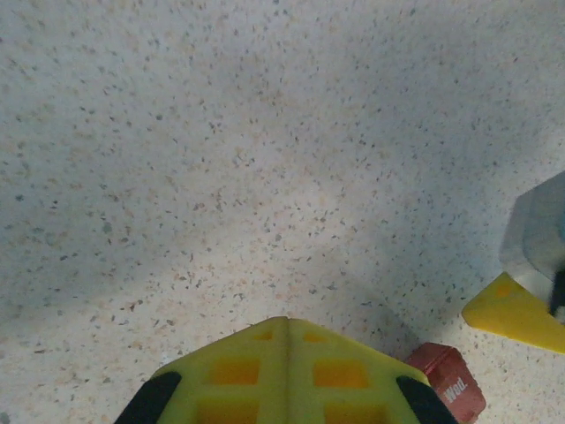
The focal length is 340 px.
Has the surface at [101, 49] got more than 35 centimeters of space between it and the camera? No
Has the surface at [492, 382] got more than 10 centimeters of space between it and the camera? Yes
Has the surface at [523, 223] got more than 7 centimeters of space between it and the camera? Yes
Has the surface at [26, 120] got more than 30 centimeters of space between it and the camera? No
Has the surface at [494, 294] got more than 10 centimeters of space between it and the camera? Yes
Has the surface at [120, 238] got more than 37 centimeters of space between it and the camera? No
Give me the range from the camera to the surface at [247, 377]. Its depth is about 7.3 centimeters.
